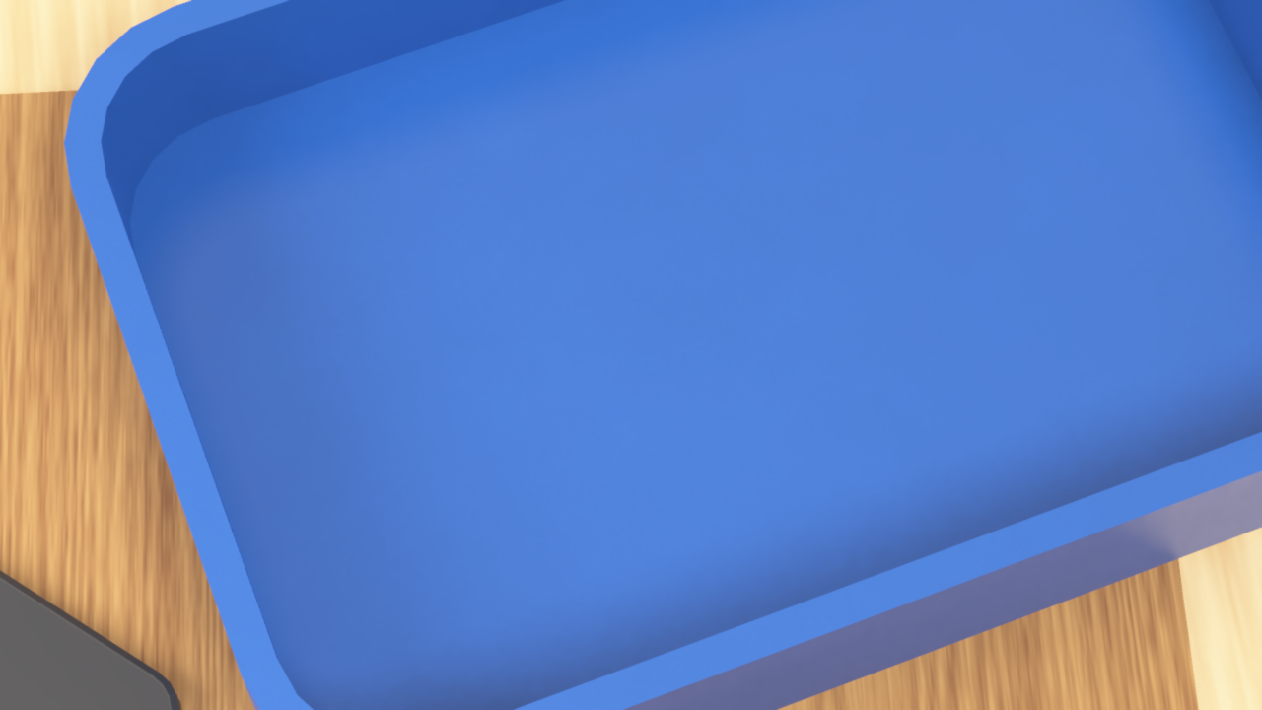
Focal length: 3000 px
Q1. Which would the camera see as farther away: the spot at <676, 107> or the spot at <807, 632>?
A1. The spot at <676, 107>, I'd say.

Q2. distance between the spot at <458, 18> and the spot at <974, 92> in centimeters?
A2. Around 11.7 centimetres.

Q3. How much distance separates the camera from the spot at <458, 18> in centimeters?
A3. That's 67.2 centimetres.

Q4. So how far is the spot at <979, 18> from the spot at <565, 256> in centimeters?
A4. About 11.1 centimetres, straight-line.

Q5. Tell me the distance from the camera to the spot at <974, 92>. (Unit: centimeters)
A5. That's 67.3 centimetres.

